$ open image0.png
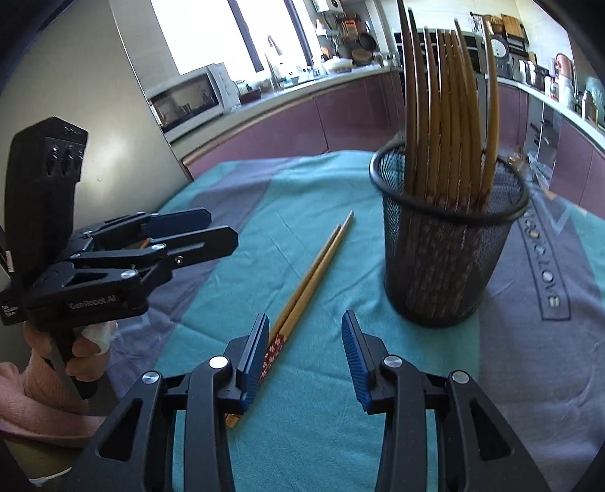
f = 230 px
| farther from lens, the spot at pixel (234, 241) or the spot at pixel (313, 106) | the spot at pixel (313, 106) |
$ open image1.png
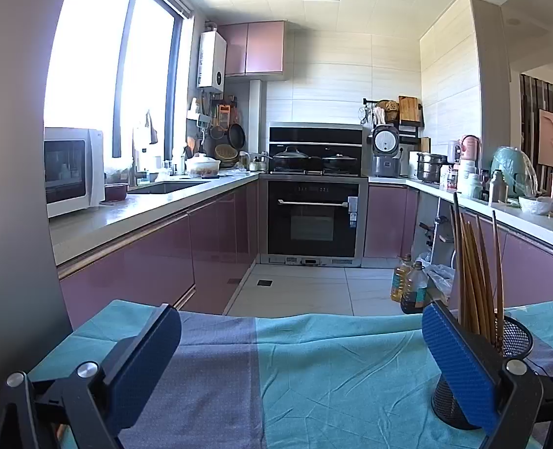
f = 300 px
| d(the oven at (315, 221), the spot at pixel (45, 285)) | 229.9 cm |
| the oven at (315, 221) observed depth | 255.1 cm |
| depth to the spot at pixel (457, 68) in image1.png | 178.2 cm |
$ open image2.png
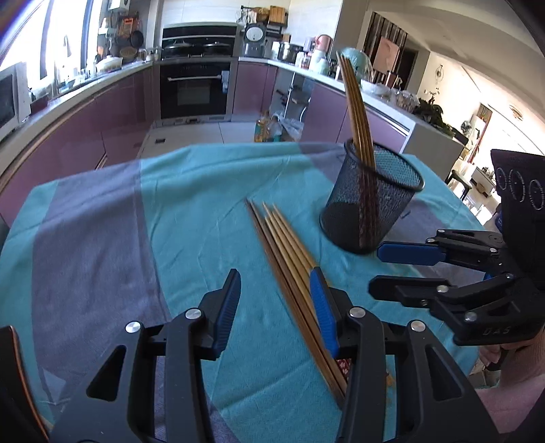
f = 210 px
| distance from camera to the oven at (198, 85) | 179.2 cm |
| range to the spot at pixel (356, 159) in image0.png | 30.8 cm |
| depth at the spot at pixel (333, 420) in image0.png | 11.9 cm |
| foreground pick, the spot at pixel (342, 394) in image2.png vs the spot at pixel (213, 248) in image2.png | the spot at pixel (342, 394) in image2.png |
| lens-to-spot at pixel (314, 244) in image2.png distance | 21.8 cm |
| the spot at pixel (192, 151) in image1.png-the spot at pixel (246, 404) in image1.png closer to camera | the spot at pixel (246, 404) in image1.png |
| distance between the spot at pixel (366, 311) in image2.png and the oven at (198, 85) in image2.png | 242.8 cm |
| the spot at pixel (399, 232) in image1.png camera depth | 246.1 cm |
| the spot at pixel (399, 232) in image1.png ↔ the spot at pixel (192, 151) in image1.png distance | 185.6 cm |
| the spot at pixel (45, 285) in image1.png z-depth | 36.2 cm |
